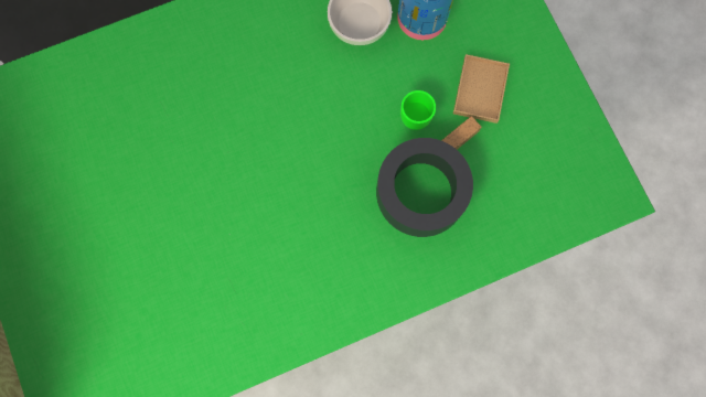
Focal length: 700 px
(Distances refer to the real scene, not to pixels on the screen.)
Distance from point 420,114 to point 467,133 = 6.7cm
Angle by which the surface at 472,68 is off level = 0 deg
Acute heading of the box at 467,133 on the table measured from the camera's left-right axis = 40 deg
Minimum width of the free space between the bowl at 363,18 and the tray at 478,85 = 10.8cm
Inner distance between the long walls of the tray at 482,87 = 5.5cm
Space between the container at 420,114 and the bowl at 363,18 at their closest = 8.5cm
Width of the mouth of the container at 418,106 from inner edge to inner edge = 3.9cm
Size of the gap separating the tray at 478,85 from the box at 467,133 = 0.5cm
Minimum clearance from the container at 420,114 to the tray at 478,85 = 2.7cm
